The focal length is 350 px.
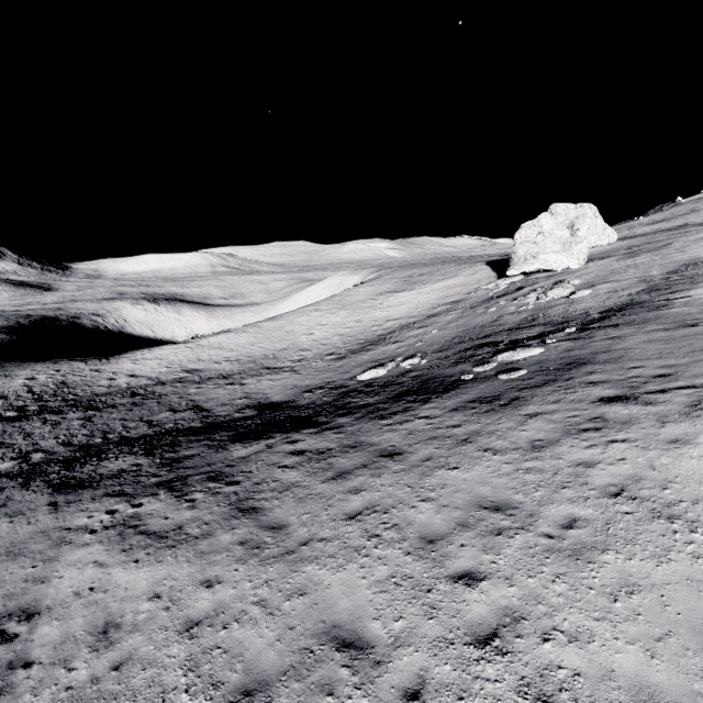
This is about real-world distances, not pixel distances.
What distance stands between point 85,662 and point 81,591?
2618 millimetres

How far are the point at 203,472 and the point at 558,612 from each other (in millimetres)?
12871

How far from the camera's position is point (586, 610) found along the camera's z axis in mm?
5609

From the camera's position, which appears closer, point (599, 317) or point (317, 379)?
point (599, 317)

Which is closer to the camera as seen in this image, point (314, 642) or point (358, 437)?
point (314, 642)

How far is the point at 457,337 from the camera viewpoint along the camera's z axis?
82.2ft

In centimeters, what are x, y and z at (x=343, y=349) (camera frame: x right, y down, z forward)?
(-82, -16, 3481)

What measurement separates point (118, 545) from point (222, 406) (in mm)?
14289

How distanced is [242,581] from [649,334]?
684 inches

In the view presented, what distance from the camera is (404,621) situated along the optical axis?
628cm

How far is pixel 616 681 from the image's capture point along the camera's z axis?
4.75m

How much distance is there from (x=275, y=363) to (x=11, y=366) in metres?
37.5

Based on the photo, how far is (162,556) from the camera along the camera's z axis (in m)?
9.78

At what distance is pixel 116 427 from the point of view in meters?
23.7

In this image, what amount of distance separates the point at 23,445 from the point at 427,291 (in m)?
42.0

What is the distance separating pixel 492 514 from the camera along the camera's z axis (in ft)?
25.9

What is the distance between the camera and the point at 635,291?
69.2 feet

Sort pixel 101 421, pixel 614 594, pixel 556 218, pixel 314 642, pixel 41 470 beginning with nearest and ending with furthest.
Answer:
1. pixel 614 594
2. pixel 314 642
3. pixel 41 470
4. pixel 101 421
5. pixel 556 218

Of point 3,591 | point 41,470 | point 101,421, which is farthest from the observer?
point 101,421

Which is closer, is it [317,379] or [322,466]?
[322,466]

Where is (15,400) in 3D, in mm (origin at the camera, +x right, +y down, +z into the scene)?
(-30475, 4439, 31922)

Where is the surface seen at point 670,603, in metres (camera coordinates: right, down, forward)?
(4.88, 3.86, 5.38)

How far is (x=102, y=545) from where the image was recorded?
11086 mm
